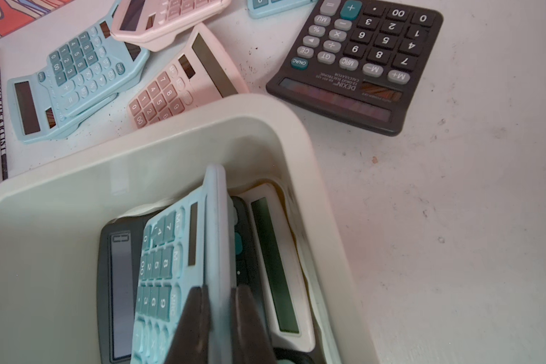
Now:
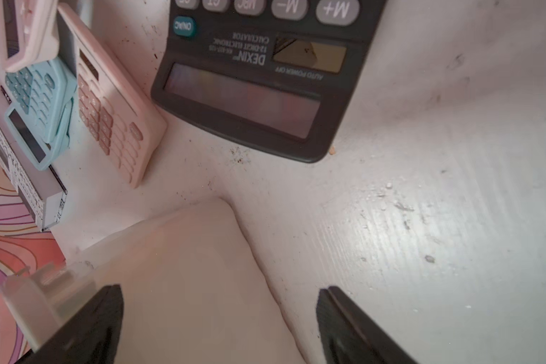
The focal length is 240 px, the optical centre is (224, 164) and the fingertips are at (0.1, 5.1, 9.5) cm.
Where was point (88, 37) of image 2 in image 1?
[216, 46]
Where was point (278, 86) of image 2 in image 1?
[364, 100]
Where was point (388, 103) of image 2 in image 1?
[410, 136]
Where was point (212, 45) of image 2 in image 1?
[318, 75]
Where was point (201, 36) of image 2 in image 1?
[309, 70]
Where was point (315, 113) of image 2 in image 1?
[389, 115]
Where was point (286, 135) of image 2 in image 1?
[374, 118]
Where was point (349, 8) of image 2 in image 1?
[405, 76]
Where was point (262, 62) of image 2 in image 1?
[353, 89]
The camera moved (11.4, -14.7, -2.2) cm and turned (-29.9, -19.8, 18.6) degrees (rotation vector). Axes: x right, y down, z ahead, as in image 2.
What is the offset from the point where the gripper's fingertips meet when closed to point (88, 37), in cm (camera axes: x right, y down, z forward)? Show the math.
Same point in image 1: (216, 46)
Lens distortion: small
Without the rotation = (216, 46) rotated by (29.9, 19.8, -18.6) degrees = (231, -198)
Shift in y = -198 − 37 = -235 px
Pixels from centre = -198 − 164 = -362 px
Depth = (focal length × move down − pixels from centre × move ahead) / shift = (240 × (-14.7) − (-362) × (-2.2)) / (-235) = (-3528 − 796.4) / (-235) = -4324.4 / (-235) = 18.4 cm
Right of the camera ≈ -10.4 cm
Down from the camera ≈ -9.1 cm
Offset = (right, down, depth) − fingertips = (-10.4, -9.1, 18.4) − (0.1, 5.1, 9.5) = (-10.5, -14.2, 8.9) cm
Is that point where the fingertips would close? no
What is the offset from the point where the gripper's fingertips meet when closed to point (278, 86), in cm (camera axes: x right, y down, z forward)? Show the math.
Same point in image 1: (364, 100)
Lens distortion: small
Without the rotation = (364, 100) rotated by (29.9, 19.8, -18.6) degrees = (561, -287)
Shift in y = -287 − 86 = -373 px
Pixels from centre = -287 − 164 = -451 px
Depth = (focal length × move down − pixels from centre × move ahead) / shift = (240 × (-14.7) − (-451) × (-2.2)) / (-373) = (-3528 − 992.2) / (-373) = -4520.2 / (-373) = 12.1 cm
Right of the camera ≈ 2.7 cm
Down from the camera ≈ -3.7 cm
Offset = (right, down, depth) − fingertips = (2.7, -3.7, 12.1) − (0.1, 5.1, 9.5) = (2.6, -8.8, 2.6) cm
Is that point where the fingertips would close? no
